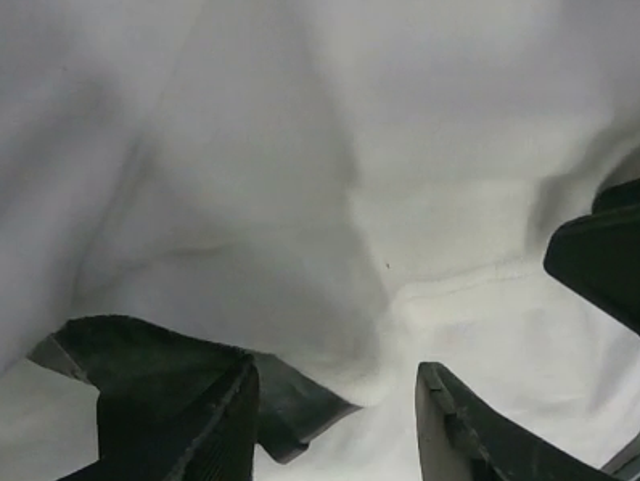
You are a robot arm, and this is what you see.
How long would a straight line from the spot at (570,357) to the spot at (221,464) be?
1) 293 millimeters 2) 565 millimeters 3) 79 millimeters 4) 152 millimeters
4

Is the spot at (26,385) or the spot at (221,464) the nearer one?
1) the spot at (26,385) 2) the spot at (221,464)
2

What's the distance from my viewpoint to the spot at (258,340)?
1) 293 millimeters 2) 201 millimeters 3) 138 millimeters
3

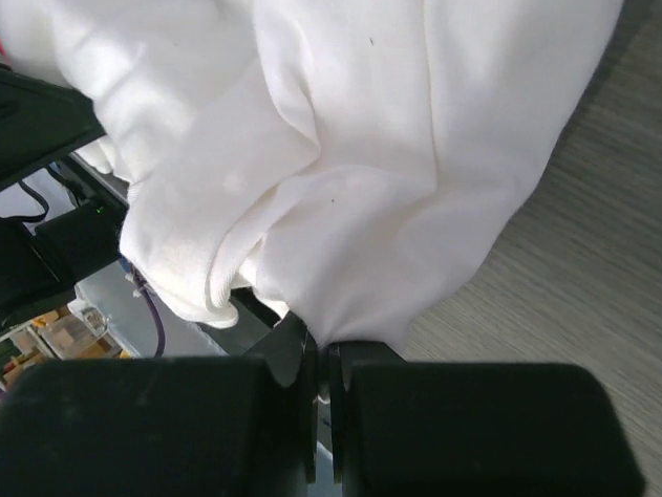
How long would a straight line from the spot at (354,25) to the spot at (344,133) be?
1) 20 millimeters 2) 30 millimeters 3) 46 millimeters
2

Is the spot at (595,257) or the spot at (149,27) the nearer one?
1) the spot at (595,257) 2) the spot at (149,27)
1

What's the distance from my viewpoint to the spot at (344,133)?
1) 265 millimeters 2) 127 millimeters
2

